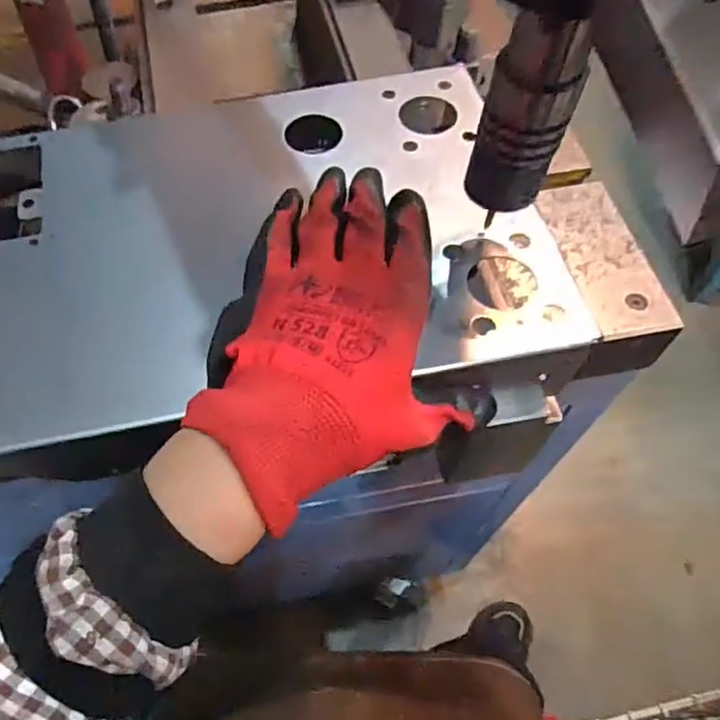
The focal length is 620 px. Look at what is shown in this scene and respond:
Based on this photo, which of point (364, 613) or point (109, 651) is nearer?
point (109, 651)

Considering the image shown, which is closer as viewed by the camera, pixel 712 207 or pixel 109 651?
pixel 109 651

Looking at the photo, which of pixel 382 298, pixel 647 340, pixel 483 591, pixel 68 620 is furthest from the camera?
pixel 483 591

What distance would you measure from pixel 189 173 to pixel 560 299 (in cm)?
20.2

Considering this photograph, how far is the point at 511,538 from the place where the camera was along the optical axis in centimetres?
122.8

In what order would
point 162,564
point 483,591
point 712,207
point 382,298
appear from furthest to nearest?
1. point 712,207
2. point 483,591
3. point 162,564
4. point 382,298

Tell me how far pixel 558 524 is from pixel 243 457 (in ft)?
3.696

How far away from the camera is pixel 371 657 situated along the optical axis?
2.016 feet

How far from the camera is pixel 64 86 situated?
1.804ft

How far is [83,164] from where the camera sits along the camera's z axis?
340mm

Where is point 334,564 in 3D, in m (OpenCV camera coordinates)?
(-0.041, 0.311, 0.915)

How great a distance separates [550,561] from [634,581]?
14.2 cm

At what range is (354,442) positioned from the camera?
232mm

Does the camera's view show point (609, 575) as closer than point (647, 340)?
No

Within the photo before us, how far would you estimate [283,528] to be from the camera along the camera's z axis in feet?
0.726

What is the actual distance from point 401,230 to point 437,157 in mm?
85

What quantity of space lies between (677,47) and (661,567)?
47.64 inches

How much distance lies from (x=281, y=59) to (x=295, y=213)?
0.369 meters

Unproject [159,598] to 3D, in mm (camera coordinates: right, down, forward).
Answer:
(-213, 253, 613)

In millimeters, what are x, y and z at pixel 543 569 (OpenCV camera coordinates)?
(344, 406, 1213)

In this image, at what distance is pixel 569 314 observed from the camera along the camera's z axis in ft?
1.002

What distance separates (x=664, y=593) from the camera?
1156mm

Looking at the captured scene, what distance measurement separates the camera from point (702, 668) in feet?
3.584
